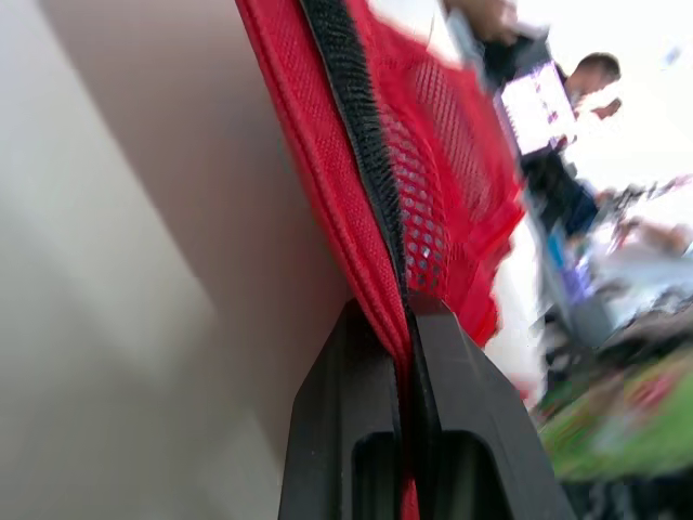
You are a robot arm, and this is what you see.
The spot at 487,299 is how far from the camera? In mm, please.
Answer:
144 millimeters
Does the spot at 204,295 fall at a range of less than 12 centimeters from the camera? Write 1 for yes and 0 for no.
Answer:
1
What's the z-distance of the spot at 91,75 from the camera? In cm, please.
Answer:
7.8 centimeters
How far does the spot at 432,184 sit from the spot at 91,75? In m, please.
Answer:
0.086 meters
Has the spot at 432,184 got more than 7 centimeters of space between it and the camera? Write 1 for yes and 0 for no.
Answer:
1
